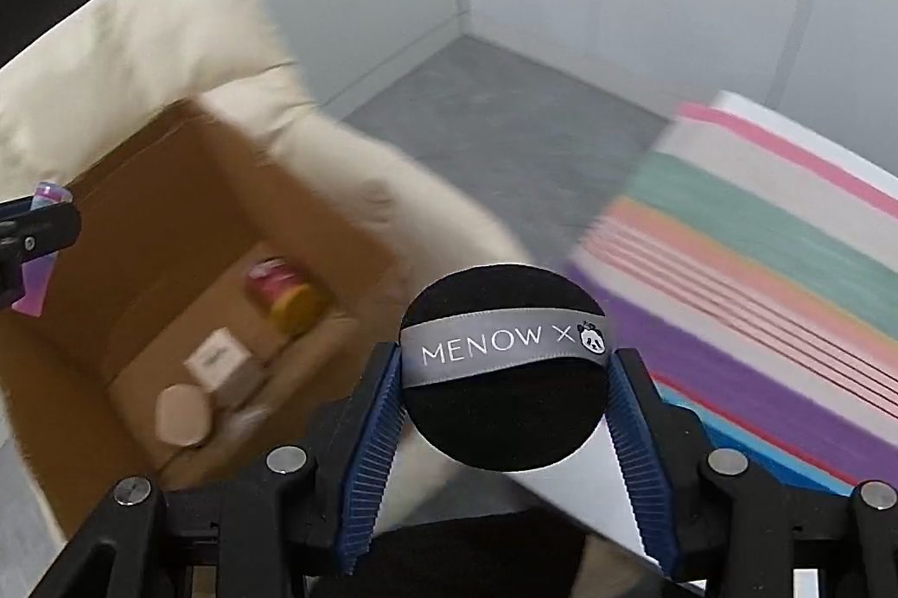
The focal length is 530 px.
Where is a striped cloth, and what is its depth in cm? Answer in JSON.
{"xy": [827, 301], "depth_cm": 44.8}
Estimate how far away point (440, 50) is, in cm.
148.0
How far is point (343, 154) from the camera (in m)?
0.500
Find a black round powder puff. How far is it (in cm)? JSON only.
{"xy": [507, 413], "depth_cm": 11.8}
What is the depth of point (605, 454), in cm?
38.5
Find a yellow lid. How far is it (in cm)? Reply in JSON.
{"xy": [298, 308], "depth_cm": 47.1}
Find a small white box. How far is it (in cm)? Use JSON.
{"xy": [222, 361], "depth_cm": 42.5}
